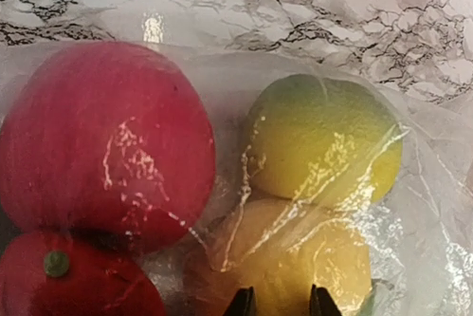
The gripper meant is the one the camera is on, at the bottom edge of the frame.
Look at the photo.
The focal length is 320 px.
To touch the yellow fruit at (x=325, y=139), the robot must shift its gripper 1.5 cm right, 3.8 cm up and 4.1 cm forward.
